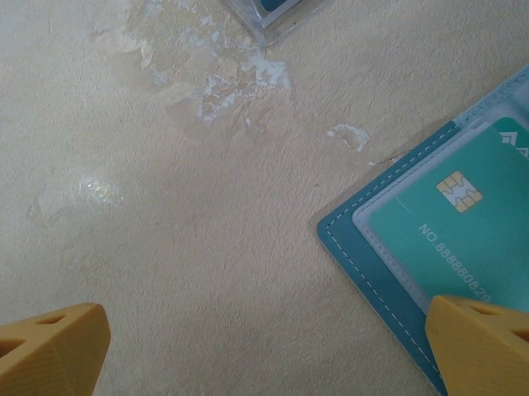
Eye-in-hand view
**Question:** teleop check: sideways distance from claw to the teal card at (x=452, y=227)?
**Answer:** 5.8 centimetres to the right.

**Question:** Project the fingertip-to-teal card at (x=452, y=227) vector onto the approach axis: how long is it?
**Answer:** 1.5 centimetres.

